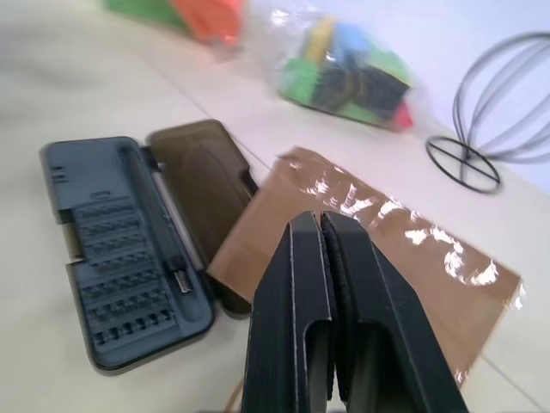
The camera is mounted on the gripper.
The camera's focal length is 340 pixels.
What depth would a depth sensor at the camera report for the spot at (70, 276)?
approximately 23.5 centimeters
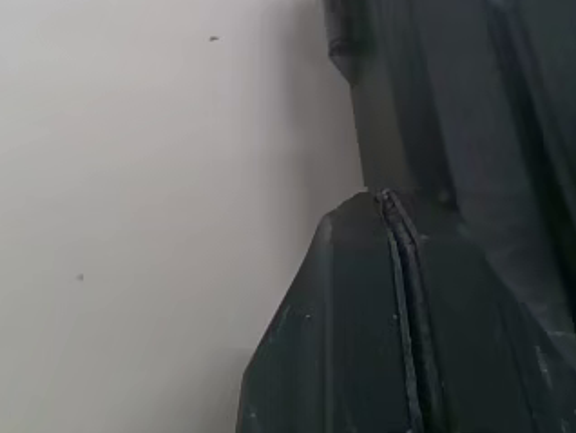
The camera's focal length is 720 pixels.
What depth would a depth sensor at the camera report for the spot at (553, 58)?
approximately 12.0 centimeters
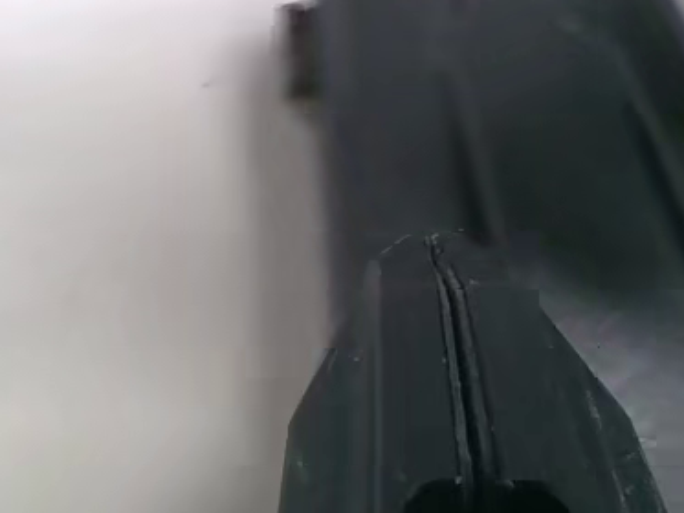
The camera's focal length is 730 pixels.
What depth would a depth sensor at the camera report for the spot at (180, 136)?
approximately 14.5 centimeters
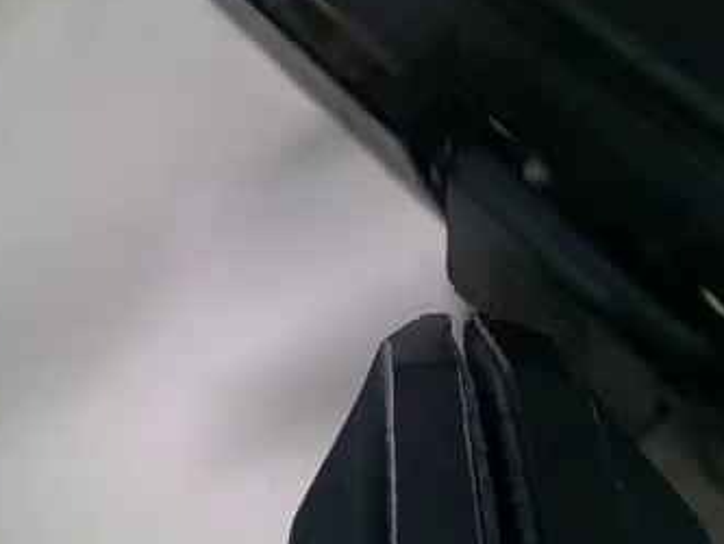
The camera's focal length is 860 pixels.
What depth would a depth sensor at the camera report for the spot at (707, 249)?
approximately 7.5 centimeters
